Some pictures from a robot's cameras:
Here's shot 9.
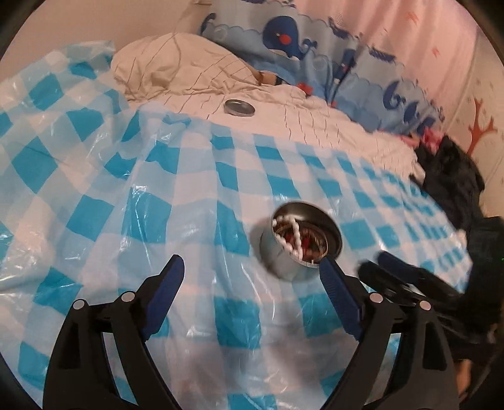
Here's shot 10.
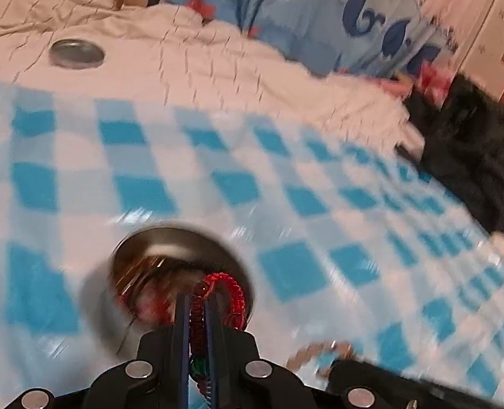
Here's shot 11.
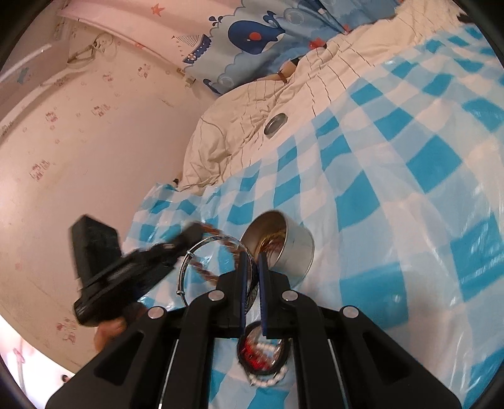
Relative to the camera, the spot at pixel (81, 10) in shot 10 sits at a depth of 59.3 centimeters.
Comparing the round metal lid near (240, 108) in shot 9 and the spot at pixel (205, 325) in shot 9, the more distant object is the round metal lid near (240, 108) in shot 9.
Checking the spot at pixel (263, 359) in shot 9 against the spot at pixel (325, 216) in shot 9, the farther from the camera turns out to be the spot at pixel (325, 216) in shot 9.
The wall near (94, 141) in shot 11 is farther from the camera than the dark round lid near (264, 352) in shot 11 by 53.5 centimeters.
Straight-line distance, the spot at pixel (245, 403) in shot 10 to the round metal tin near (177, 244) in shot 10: 17.7 centimeters.
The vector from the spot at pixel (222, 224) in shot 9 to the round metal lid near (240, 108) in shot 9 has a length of 47.7 centimeters.
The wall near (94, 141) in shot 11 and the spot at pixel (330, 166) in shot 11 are 109.2 centimeters apart.
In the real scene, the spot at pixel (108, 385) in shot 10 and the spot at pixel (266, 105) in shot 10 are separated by 67.2 centimeters, point to point.
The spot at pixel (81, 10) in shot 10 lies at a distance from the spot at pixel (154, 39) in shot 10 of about 19.1 centimeters.
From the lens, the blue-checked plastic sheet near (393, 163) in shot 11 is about 17.3 centimeters away.
